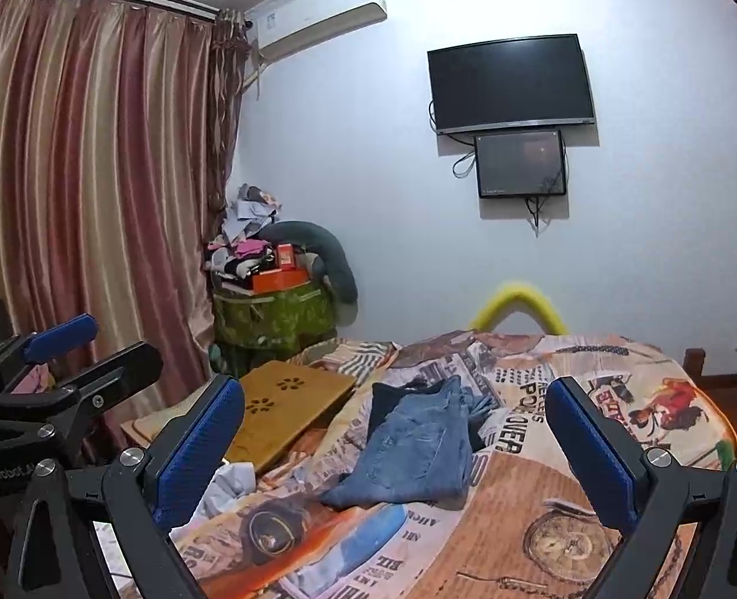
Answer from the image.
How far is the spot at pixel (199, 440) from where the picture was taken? 9 centimeters.
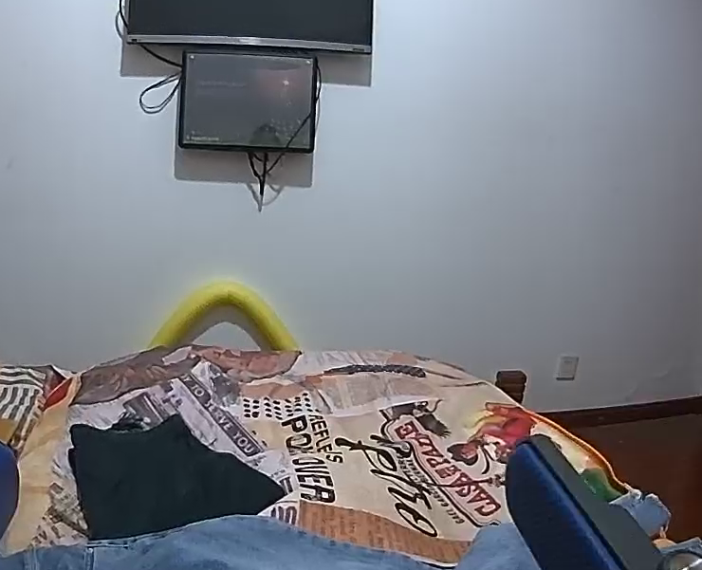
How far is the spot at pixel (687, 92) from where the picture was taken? 205 centimeters.
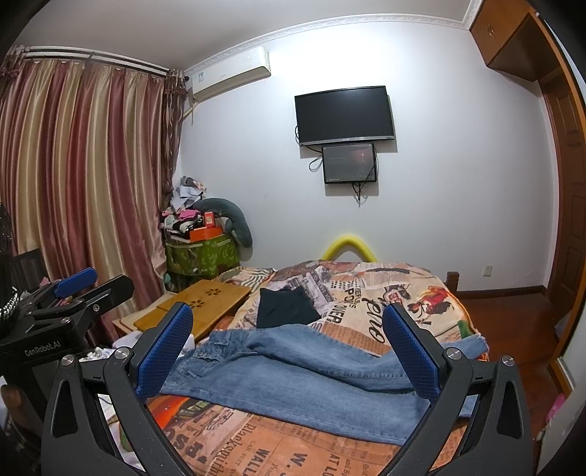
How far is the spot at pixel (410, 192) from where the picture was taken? 151 centimeters.
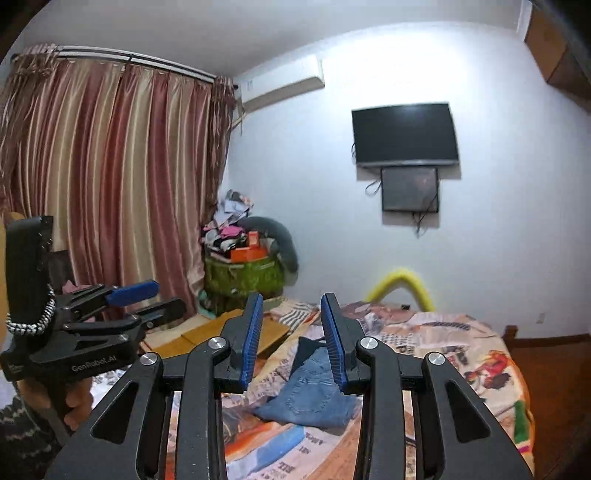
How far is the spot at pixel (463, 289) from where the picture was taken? 123 centimeters.
